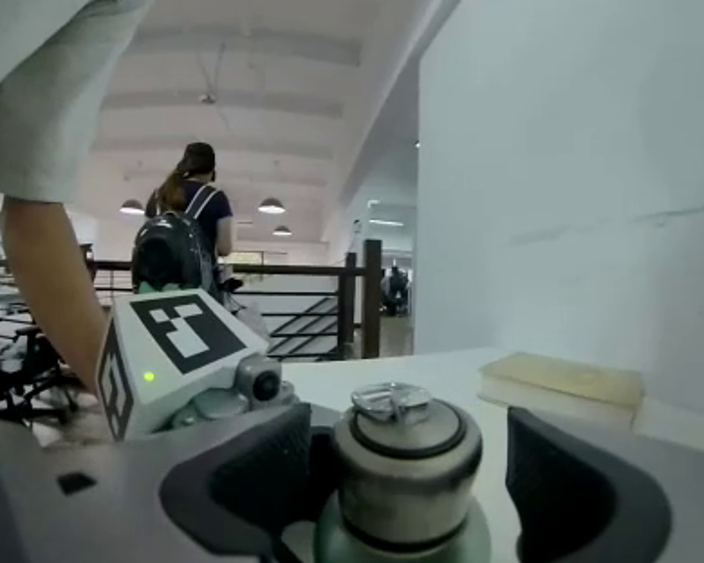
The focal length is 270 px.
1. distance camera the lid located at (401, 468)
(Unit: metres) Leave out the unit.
0.07
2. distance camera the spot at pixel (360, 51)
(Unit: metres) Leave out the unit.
2.83
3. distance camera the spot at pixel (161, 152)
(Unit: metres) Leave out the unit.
4.54
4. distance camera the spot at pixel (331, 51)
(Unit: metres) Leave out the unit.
2.84
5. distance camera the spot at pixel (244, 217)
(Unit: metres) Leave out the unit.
5.25
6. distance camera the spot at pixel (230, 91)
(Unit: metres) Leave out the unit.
3.42
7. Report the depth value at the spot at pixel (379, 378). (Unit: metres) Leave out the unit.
0.50
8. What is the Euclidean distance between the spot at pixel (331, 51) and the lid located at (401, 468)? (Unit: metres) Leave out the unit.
4.04
